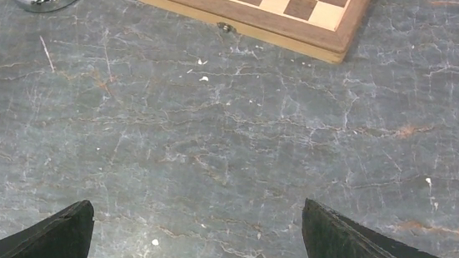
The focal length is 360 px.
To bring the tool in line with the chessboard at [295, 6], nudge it right.
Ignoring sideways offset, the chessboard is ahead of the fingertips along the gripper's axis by 32.9 cm.
